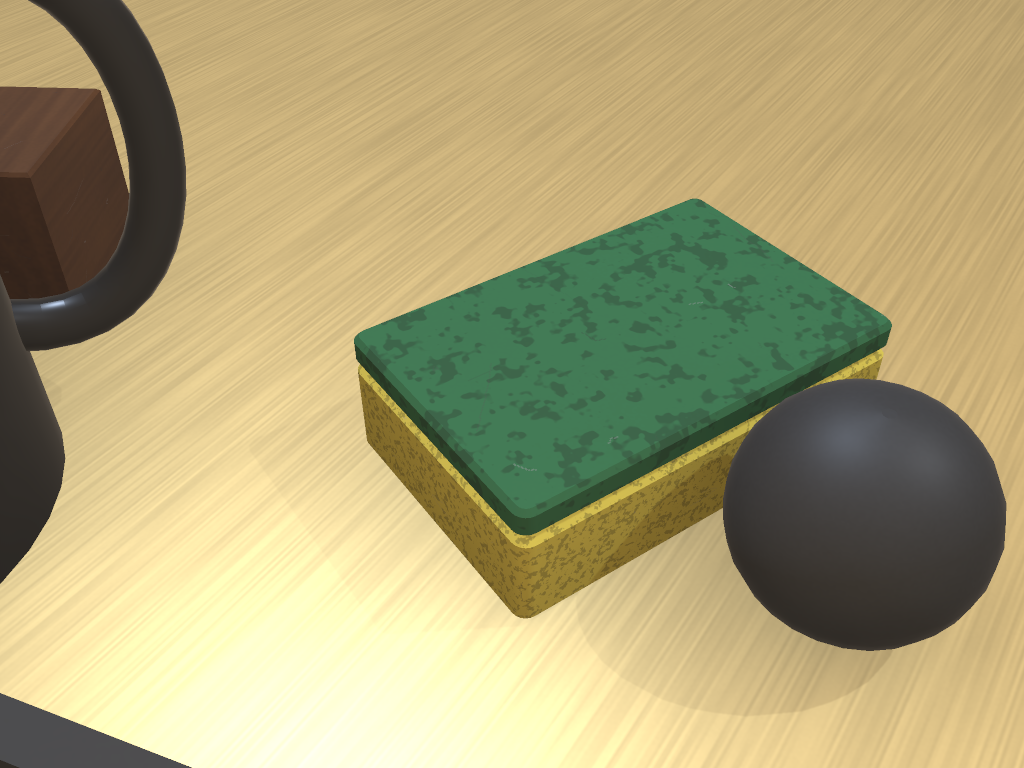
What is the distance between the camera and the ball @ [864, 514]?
150 millimetres.
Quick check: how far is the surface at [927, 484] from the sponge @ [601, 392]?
56 millimetres.
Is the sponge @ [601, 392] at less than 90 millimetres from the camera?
No.
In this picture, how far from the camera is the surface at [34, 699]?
170 millimetres.
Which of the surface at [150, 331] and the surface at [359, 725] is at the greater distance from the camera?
The surface at [150, 331].
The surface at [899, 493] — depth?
149 millimetres.
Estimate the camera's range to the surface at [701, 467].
184 millimetres.
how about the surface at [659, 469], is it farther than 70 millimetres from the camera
Yes.
